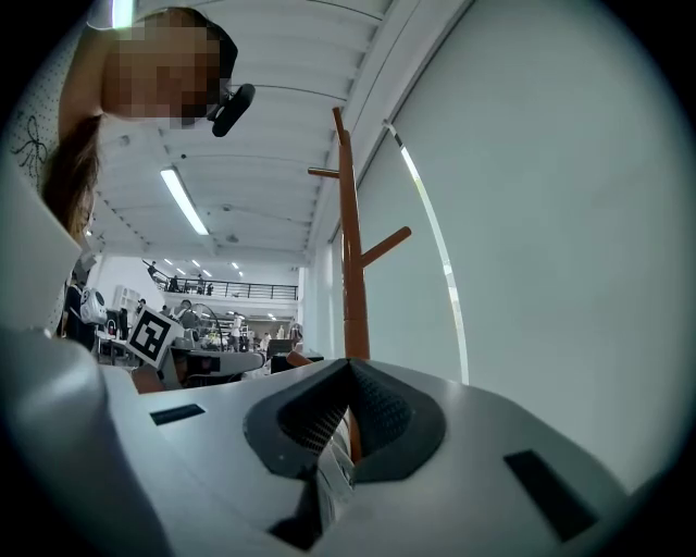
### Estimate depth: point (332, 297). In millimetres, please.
The camera is 2185 mm from point (332, 297).

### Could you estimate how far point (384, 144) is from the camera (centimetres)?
Approximately 102.2 cm.

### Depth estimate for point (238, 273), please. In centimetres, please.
Looks like 292.9 cm.

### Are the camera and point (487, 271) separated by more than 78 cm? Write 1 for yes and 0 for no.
0

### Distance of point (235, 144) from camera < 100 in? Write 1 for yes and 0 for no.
1

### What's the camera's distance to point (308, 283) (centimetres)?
Around 288.1 cm.

